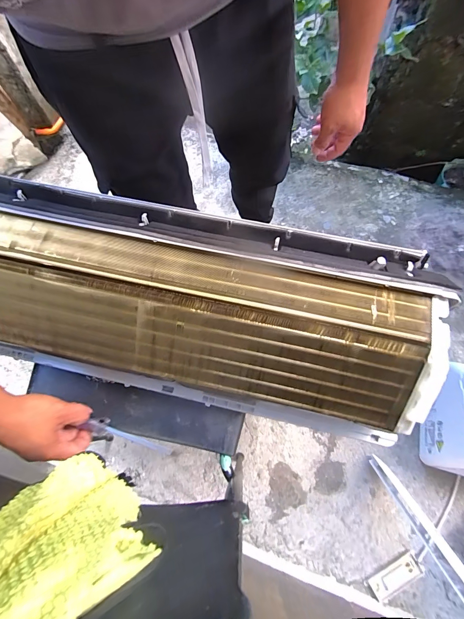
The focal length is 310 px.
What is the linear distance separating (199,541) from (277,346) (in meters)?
0.223

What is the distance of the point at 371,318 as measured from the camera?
0.384 m

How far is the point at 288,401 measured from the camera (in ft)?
1.392

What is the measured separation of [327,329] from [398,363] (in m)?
0.096

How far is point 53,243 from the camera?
427 millimetres

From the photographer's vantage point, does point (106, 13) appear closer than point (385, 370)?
Yes

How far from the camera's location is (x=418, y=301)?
39.0 cm

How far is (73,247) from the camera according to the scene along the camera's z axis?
42.3 centimetres

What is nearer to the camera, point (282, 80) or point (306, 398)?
point (306, 398)

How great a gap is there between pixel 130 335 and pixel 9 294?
0.179 meters

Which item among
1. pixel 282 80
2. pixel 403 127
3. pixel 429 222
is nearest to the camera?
pixel 282 80

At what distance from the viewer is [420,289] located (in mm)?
385

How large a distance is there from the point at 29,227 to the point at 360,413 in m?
0.529

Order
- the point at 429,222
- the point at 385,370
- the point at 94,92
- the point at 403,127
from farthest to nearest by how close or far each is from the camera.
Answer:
the point at 403,127 → the point at 429,222 → the point at 94,92 → the point at 385,370

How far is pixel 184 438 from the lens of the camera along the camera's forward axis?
52.5cm

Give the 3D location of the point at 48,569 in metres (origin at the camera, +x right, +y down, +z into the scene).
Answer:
(-0.116, 0.164, 0.193)

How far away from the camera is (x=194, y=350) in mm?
417

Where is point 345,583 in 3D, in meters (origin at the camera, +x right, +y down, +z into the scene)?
(0.296, 0.714, 0.799)

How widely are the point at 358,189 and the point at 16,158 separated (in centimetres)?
197.2

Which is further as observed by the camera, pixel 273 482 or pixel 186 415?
pixel 273 482

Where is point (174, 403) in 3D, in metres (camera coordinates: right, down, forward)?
(-0.103, 0.168, 0.546)

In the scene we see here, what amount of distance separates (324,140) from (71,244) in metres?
0.441

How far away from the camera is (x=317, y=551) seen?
81.9 cm
